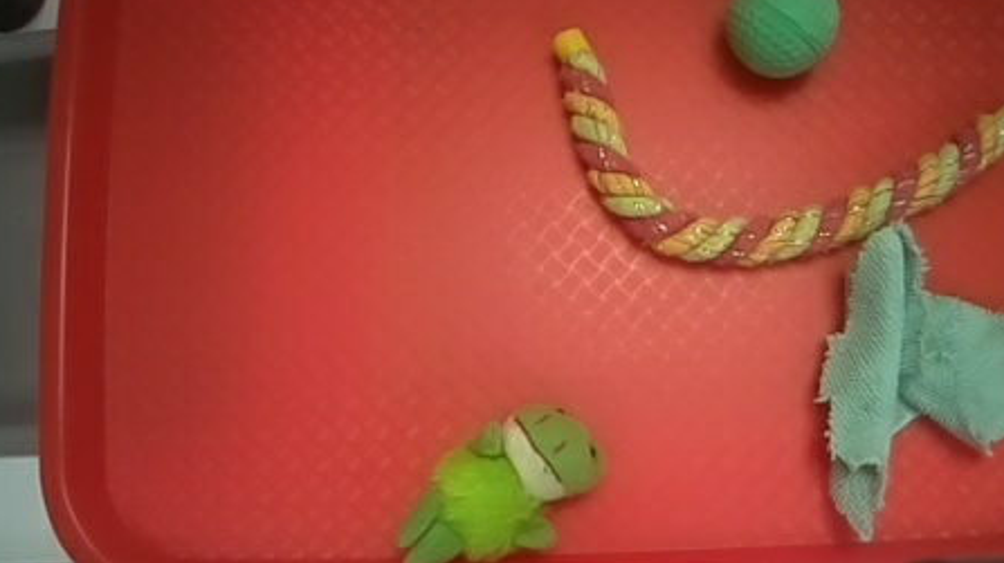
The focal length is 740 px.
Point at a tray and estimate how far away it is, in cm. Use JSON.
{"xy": [205, 167], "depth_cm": 28.3}
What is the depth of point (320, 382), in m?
0.28
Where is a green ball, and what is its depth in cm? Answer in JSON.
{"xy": [782, 21], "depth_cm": 26.1}
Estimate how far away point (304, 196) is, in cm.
28.3
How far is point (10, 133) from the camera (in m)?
0.29
